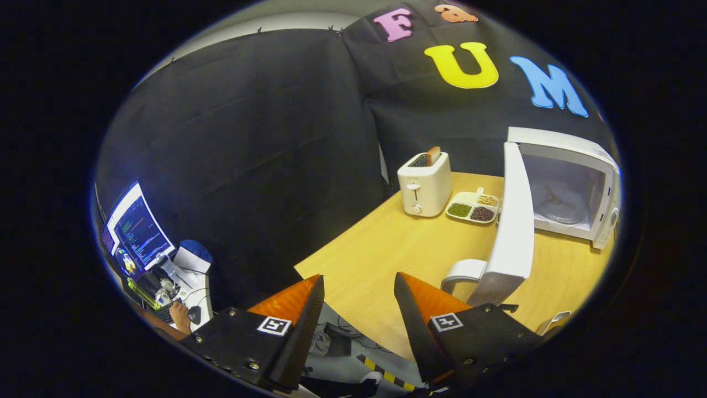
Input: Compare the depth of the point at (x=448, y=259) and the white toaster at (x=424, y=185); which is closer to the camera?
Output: the point at (x=448, y=259)
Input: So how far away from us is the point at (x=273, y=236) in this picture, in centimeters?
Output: 76.0 centimeters
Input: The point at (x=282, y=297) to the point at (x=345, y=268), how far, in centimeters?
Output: 37.9 centimeters
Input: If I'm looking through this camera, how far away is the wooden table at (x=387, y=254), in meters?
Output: 0.454 meters
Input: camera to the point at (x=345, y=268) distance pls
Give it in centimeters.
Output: 45.5 centimeters
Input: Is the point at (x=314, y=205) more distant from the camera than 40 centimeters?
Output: yes
